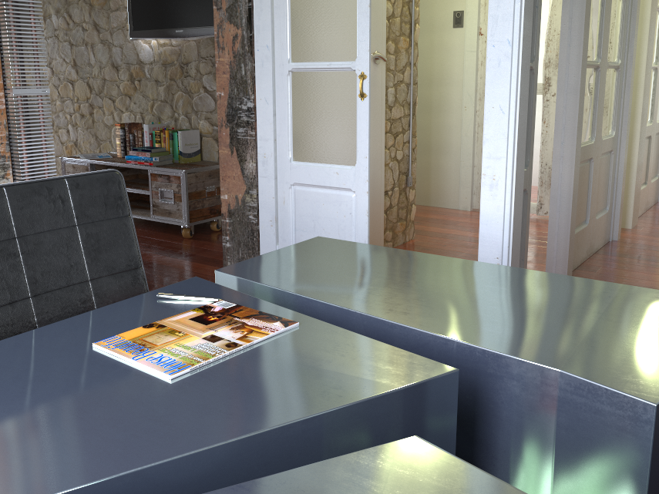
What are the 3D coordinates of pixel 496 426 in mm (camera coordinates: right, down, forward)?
(293, 314, 1213)

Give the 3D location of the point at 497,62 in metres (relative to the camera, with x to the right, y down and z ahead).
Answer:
(0.62, -0.68, 2.51)

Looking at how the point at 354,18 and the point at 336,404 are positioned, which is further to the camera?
the point at 354,18

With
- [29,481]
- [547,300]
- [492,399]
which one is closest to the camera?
[29,481]

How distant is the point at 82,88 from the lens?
19.3 ft

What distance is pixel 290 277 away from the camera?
5.31 feet

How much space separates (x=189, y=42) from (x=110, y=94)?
106 centimetres

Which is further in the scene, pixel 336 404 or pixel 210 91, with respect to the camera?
pixel 210 91

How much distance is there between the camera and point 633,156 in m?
4.95

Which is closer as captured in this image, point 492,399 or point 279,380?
point 279,380

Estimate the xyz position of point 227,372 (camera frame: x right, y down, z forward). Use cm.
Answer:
(-16, 20, 111)

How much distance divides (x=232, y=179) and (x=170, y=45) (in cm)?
226

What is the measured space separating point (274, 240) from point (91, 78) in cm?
337

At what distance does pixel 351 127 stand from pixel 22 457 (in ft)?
7.53

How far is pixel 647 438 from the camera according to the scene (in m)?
1.01

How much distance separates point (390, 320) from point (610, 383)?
1.38ft

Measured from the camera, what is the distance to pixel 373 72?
4.00 m

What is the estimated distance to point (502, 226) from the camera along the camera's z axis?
2636 mm

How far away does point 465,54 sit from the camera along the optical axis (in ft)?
18.0

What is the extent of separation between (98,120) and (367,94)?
147 inches

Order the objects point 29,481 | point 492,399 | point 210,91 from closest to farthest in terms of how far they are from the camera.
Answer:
point 29,481 < point 492,399 < point 210,91

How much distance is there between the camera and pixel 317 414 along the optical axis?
97 centimetres

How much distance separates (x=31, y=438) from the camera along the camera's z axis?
2.98ft
